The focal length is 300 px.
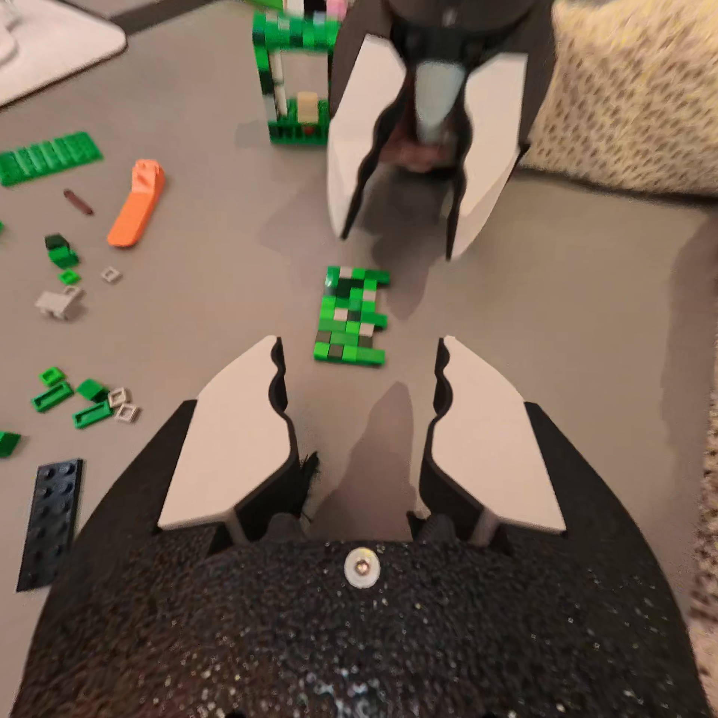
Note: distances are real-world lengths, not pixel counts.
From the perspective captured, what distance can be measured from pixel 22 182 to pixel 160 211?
3.86 inches

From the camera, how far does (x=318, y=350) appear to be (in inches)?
6.59

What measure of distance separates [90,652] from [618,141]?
370 mm

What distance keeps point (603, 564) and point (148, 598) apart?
3.07 inches

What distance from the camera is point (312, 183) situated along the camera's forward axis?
23.2 centimetres

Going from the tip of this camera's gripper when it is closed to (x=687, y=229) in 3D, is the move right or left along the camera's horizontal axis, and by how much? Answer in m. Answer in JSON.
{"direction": "right", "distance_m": 0.266}

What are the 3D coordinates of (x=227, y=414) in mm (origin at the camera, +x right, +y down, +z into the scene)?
(-37, 16, 84)

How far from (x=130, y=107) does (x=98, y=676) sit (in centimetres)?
36.6

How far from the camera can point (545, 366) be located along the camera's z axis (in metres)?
0.181

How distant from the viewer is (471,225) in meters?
0.147

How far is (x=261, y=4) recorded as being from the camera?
0.350 metres

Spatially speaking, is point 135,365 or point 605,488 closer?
point 605,488

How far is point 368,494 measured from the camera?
145mm

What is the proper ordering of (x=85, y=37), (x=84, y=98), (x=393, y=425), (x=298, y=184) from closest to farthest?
(x=393, y=425)
(x=298, y=184)
(x=84, y=98)
(x=85, y=37)

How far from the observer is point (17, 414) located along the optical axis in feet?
0.482

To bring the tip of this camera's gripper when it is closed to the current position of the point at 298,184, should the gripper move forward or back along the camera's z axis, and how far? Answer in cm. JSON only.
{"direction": "forward", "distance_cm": 8.7}

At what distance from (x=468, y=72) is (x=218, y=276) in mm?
177

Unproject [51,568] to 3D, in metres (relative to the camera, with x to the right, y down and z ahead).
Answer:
(-0.123, 0.084, 0.121)

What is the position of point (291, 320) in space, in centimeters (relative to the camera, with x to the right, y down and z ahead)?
(-4.0, -2.3, 18.1)

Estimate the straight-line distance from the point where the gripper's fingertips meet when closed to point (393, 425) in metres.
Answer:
0.050

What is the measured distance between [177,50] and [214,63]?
4.2 cm

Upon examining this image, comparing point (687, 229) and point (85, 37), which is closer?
point (687, 229)

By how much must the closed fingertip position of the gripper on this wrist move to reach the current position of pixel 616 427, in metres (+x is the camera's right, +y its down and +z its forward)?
(0.144, 0.047, 0.024)

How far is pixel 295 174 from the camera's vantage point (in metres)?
0.235

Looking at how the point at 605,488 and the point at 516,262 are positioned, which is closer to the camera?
the point at 605,488

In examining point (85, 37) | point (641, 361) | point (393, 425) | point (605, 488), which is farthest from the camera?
point (85, 37)

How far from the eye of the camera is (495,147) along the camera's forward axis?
0.461ft
